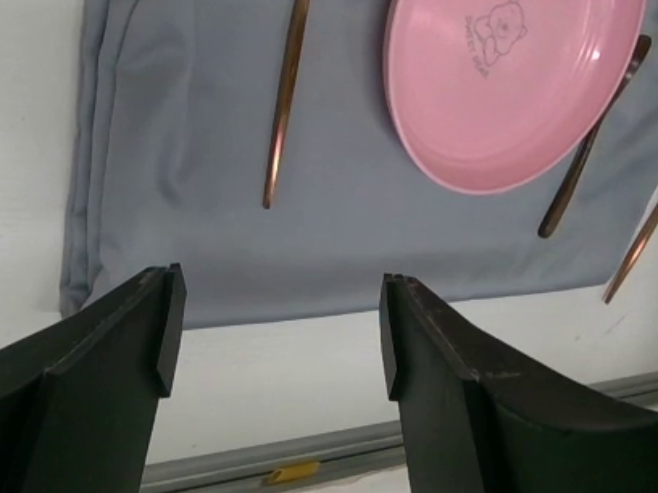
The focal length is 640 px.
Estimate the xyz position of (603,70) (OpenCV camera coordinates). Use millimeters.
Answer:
(184, -118, 424)

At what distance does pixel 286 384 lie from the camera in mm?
432

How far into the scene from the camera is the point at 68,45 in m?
0.265

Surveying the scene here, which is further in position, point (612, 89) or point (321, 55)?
point (612, 89)

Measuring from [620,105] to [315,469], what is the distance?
1.184 feet

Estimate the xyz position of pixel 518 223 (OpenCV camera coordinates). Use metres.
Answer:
(0.141, -0.018, 0.479)

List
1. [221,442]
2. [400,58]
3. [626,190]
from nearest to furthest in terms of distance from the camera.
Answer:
1. [400,58]
2. [221,442]
3. [626,190]

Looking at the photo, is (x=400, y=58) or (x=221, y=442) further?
(x=221, y=442)

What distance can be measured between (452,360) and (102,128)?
23.4 cm

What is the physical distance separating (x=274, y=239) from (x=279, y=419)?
0.148 metres

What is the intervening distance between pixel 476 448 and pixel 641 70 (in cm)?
47.8

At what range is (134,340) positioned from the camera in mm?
120

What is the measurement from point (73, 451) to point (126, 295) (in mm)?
40

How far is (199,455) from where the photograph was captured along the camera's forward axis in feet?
1.381

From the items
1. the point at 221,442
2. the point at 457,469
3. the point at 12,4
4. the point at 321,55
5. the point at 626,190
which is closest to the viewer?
the point at 457,469

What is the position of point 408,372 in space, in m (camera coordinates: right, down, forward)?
(0.015, 0.024, 0.124)

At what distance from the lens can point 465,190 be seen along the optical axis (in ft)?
1.314

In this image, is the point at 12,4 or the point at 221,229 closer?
the point at 12,4

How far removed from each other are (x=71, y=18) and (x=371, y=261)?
0.232 m

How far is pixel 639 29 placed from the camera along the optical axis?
414 mm

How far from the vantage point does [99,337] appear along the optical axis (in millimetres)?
101

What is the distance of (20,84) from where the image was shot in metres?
0.262

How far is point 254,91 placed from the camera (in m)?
0.318
